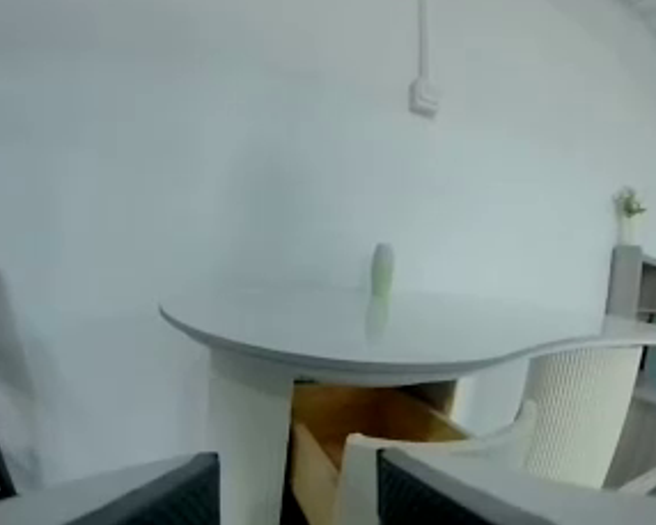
Guess how far the spot at (150, 115) is from the lens.
a. 8 cm
b. 35 cm
c. 73 cm
d. 17 cm
Answer:
c
Which one is more in the foreground, the spot at (471, 212) or the spot at (154, 395)?
a. the spot at (471, 212)
b. the spot at (154, 395)
Answer:
b
In three-dimensional space, how far apart are the spot at (471, 212) and the spot at (274, 104)?
a. 509 cm
b. 67 cm
c. 258 cm
d. 131 cm
Answer:
b
The spot at (241, 459) is less than 20 cm from camera, true?
a. Yes
b. No
Answer:
b
Please report the distance between the lens and the spot at (297, 12).
a. 83 cm
b. 172 cm
Answer:
a
Which is farther away in this picture, the spot at (274, 104) or the spot at (485, 129)?
a. the spot at (485, 129)
b. the spot at (274, 104)
Answer:
a
Judging from the image, how far is the spot at (485, 129) from the spot at (154, 395)?
a. 76 cm
b. 338 cm
c. 206 cm
d. 125 cm
Answer:
d
